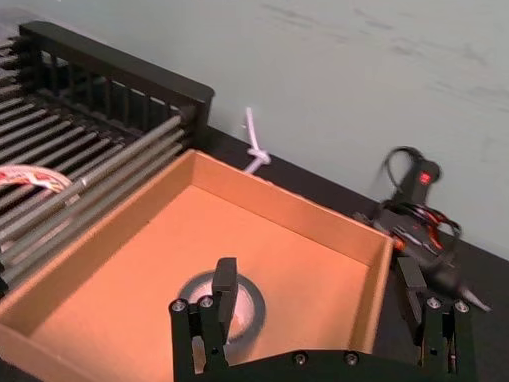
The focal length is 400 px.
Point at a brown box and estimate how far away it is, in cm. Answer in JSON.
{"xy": [86, 321], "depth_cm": 25.0}
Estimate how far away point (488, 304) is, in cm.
35.3
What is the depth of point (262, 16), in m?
0.40
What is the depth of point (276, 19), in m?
0.40
